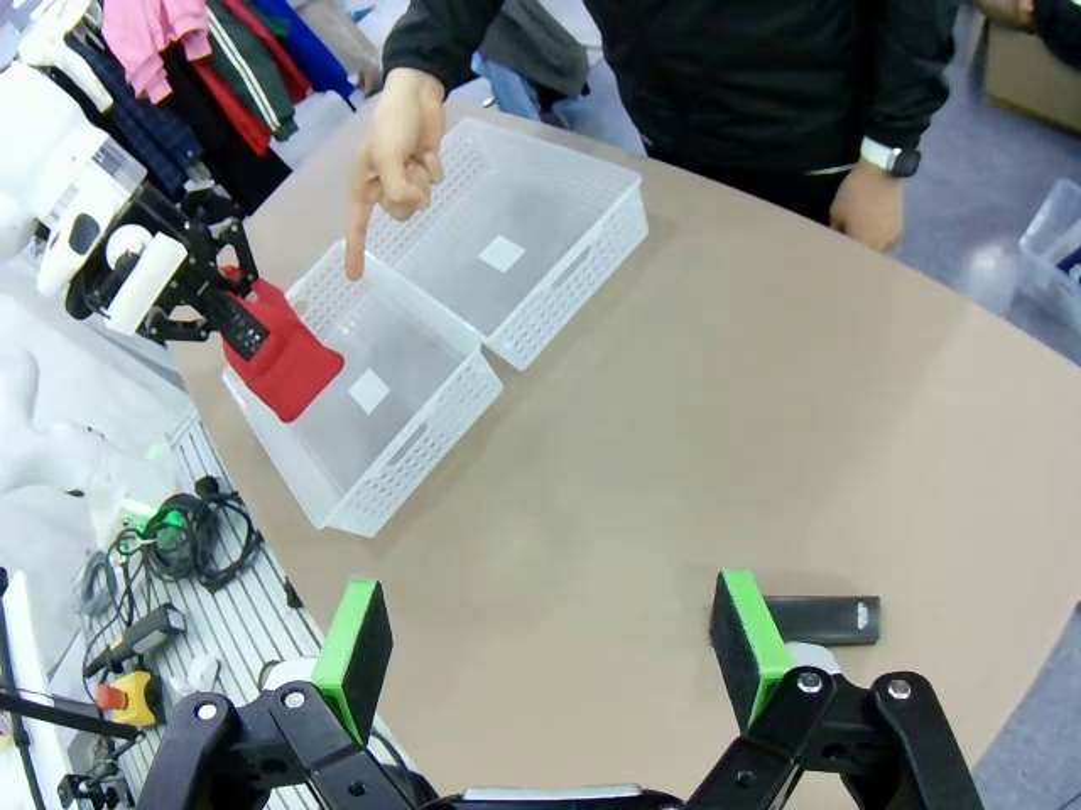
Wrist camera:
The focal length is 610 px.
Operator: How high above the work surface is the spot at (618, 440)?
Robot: approximately 0.0 cm
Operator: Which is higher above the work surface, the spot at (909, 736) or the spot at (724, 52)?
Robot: the spot at (909, 736)
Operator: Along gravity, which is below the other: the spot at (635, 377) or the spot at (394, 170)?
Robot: the spot at (635, 377)
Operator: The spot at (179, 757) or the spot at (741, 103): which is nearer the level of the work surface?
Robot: the spot at (741, 103)
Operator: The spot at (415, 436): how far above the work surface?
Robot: approximately 5.5 cm
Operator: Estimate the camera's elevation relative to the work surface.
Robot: approximately 44.8 cm
